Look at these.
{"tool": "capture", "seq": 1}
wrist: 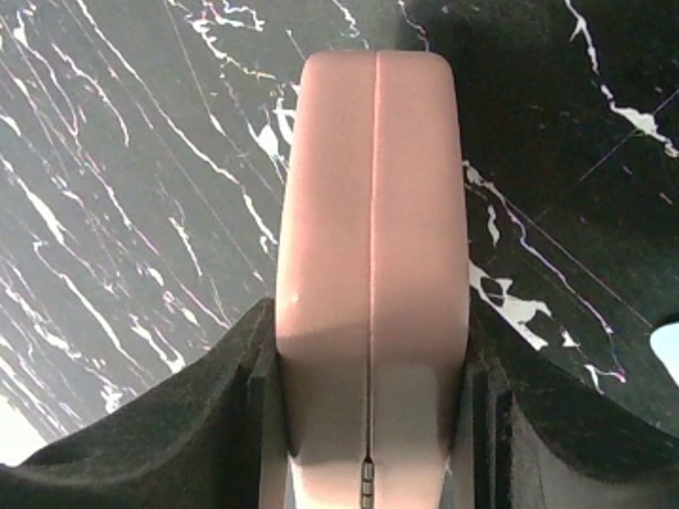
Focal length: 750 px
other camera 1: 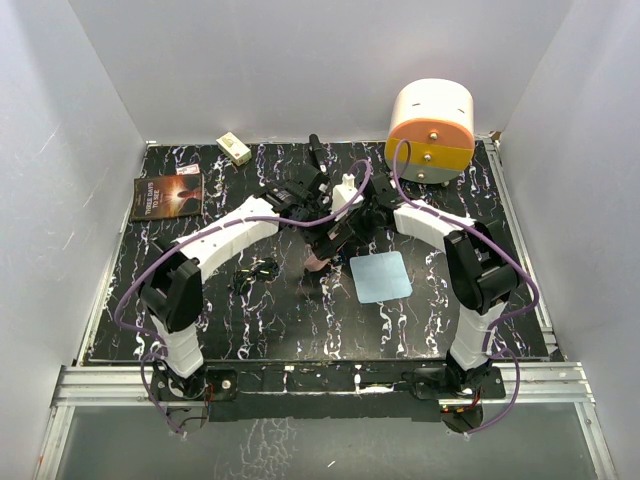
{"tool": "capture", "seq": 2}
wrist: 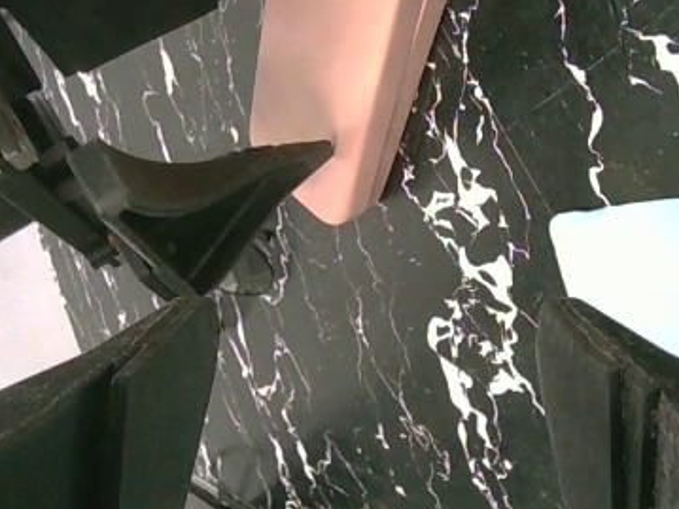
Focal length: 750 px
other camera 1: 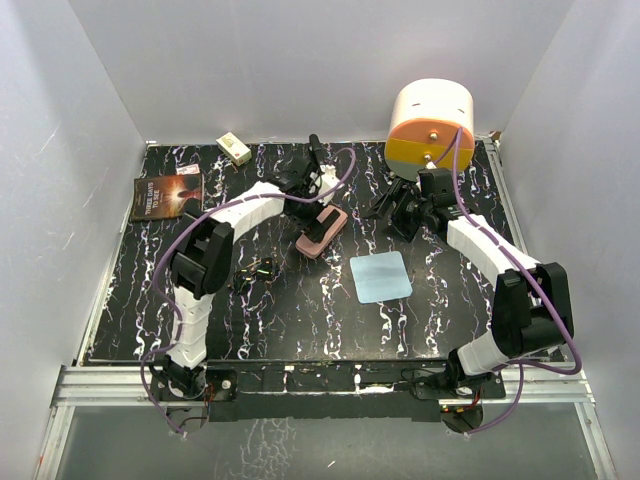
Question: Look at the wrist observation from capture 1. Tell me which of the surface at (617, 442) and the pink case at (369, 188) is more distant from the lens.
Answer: That would be the pink case at (369, 188).

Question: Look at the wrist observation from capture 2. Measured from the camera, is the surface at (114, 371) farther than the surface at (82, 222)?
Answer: no

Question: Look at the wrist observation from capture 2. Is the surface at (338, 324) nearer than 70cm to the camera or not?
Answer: yes

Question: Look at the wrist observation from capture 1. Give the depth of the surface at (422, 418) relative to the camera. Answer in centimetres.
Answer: Depth: 12.1cm.

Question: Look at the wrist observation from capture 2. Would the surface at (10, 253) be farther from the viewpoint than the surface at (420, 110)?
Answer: yes

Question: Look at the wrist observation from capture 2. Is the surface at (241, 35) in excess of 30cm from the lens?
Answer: yes

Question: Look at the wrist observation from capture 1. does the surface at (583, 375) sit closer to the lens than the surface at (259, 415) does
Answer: no

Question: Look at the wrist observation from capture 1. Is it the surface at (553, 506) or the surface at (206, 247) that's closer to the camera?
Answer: Should be the surface at (553, 506).

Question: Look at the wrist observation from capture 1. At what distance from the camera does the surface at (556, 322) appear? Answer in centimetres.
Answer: 18.5cm.

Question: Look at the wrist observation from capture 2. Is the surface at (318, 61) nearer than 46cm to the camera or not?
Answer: yes

